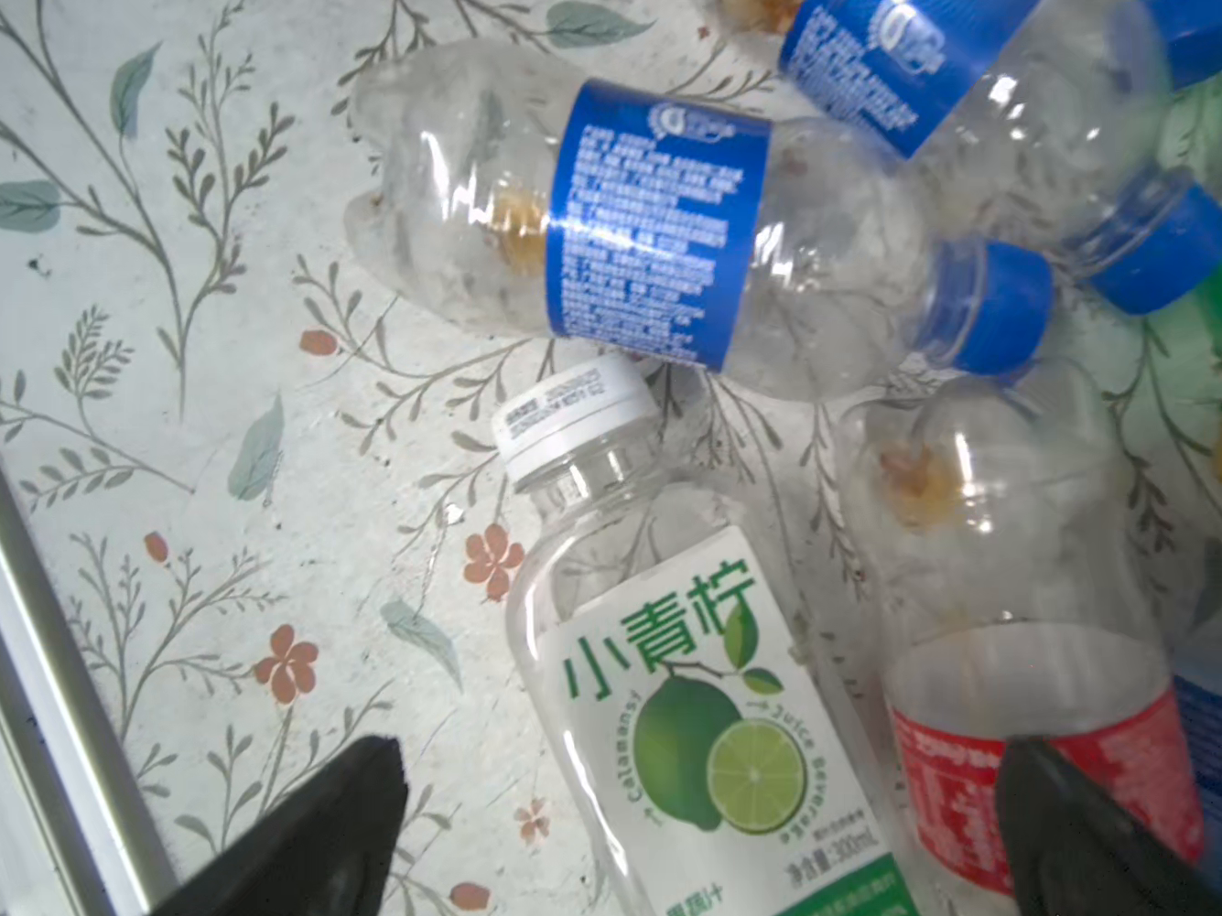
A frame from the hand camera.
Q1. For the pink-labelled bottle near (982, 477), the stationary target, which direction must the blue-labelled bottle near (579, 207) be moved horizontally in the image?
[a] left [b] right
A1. [b] right

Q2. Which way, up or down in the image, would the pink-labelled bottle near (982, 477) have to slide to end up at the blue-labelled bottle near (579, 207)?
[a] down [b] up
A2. [b] up

